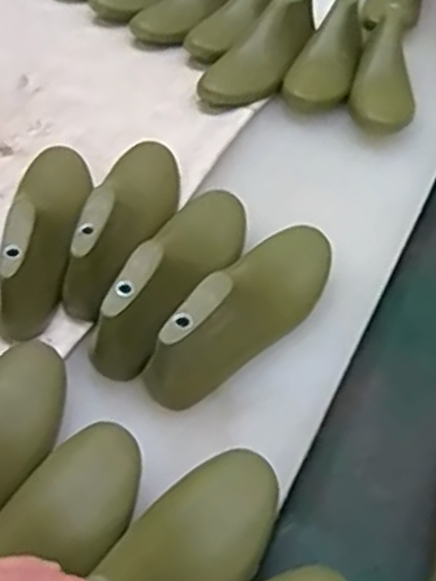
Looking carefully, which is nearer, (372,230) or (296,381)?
(296,381)

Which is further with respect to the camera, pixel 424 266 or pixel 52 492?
pixel 424 266

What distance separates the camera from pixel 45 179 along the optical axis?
2.552 feet

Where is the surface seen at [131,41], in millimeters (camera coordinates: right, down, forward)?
(-129, -367, 1089)

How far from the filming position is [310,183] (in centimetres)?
89.3

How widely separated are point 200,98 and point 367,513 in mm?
565

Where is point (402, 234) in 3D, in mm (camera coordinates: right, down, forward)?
(213, -66, 893)

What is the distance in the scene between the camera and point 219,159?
2.940ft

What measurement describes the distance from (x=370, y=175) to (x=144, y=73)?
343 mm

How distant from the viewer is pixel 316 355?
28.18 inches

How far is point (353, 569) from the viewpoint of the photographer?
0.62m

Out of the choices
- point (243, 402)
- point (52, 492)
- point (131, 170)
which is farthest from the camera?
point (131, 170)

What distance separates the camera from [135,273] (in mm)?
645

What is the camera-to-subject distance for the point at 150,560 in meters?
0.52

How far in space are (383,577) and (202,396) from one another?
0.669 feet

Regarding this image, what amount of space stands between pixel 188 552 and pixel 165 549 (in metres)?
0.02

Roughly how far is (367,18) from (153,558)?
2.948 ft

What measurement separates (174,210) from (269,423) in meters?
0.25

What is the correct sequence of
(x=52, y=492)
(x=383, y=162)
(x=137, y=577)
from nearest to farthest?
(x=137, y=577)
(x=52, y=492)
(x=383, y=162)

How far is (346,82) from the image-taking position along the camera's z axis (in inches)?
41.19

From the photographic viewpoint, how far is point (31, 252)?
68.3cm

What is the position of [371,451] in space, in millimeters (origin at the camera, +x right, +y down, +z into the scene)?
(139, 146, 709)
